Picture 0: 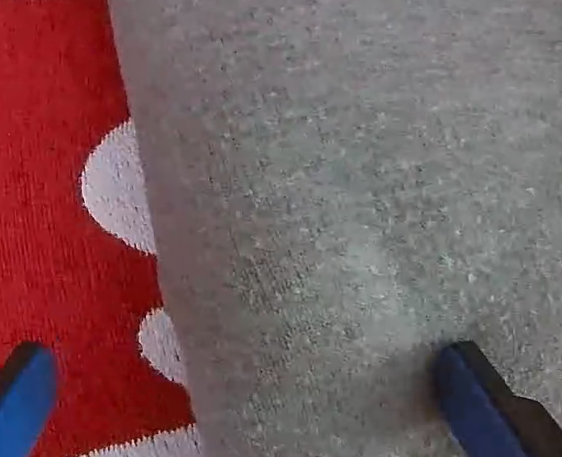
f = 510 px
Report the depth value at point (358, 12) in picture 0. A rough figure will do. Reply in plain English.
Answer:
About 118 mm from the camera.
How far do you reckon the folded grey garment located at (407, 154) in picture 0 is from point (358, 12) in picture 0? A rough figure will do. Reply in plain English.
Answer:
Just about 39 mm.
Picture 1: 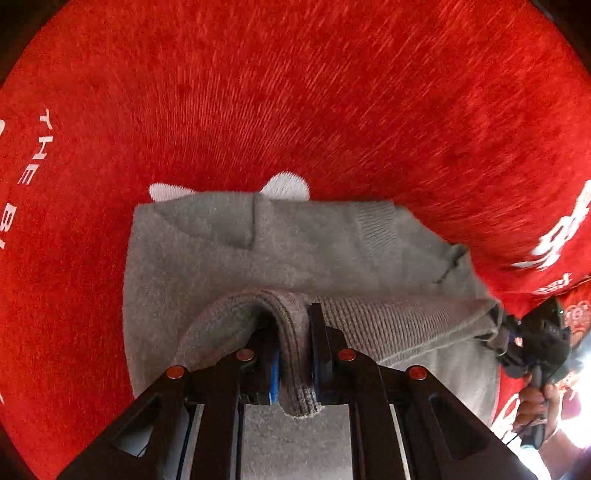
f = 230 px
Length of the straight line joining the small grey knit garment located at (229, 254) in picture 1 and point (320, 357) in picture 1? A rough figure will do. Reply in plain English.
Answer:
The distance is about 92 mm.
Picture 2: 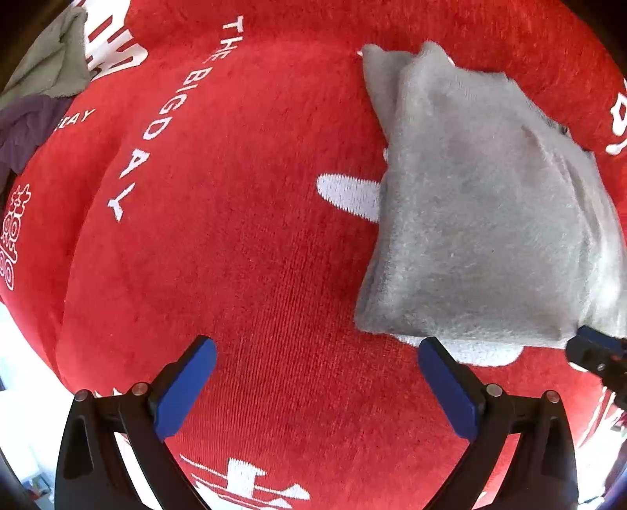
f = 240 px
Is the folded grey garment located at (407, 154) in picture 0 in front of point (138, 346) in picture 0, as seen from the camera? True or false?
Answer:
True.
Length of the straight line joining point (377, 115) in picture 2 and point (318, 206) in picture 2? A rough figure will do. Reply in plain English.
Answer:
roughly 90 mm
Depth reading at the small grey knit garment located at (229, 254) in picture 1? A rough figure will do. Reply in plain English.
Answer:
Around 143 mm.
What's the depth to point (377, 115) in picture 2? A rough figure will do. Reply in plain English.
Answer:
Estimated at 149 mm.
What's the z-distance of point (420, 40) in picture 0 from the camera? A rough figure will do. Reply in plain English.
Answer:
About 117 mm.
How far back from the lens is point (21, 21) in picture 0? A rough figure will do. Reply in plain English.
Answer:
171 mm or so.
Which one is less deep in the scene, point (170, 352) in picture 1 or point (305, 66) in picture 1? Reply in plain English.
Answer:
Closer: point (305, 66) in picture 1
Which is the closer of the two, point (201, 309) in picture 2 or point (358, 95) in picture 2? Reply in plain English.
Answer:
Point (201, 309) in picture 2 is nearer the lens.
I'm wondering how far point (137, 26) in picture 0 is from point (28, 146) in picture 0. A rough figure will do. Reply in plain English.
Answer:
64 mm or so.
